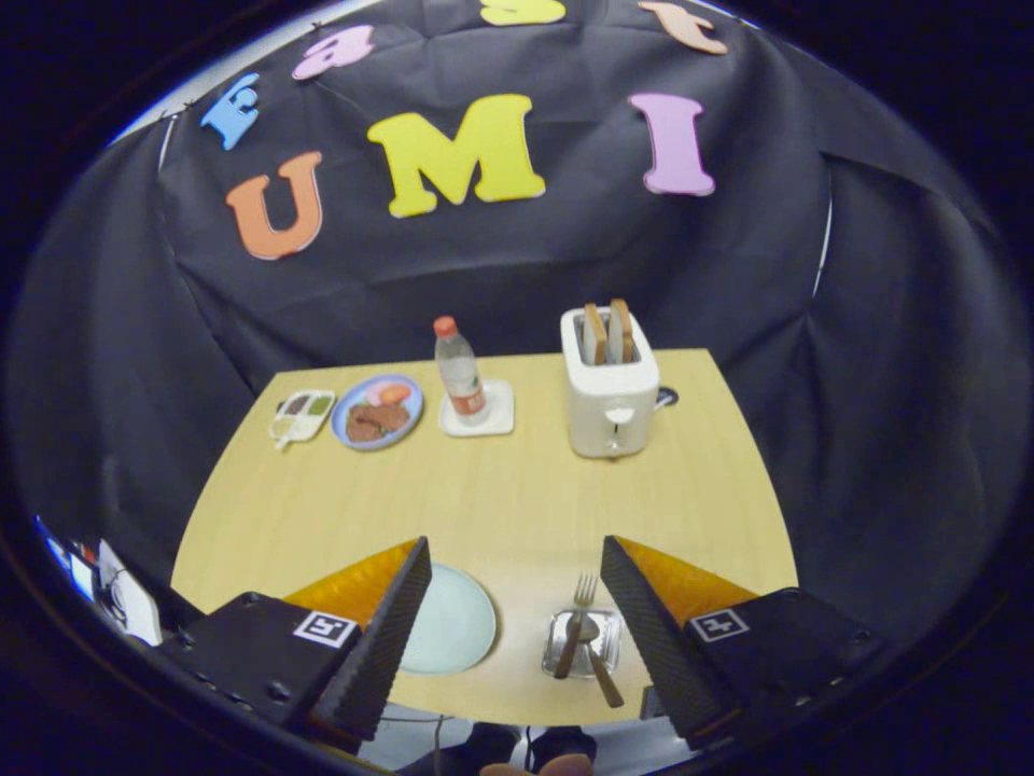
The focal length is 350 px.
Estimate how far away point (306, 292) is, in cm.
74.8
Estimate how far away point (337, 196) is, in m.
0.58
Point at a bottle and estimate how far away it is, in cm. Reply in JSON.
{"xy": [460, 372], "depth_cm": 51.4}
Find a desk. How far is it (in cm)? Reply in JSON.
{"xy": [508, 496], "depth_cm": 48.7}
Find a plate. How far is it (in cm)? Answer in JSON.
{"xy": [457, 619], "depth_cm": 33.9}
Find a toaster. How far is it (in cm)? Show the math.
Pixel: (611, 393)
Endpoints: (567, 384), (659, 378)
Apparent size = sqrt((659 - 567)**2 + (384 - 378)**2) = 92 px
Real size ~ 11.6 cm
Depth = focal length * real size / apparent size = 350 * 11.6 / 92 = 44.1 cm
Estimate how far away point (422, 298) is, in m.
0.76
